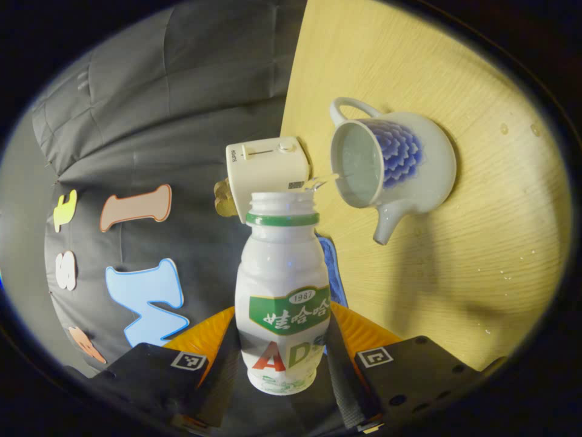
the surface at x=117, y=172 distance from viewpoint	546mm
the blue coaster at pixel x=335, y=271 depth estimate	333mm
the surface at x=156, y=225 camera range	477mm
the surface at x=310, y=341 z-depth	92mm
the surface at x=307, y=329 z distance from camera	89mm
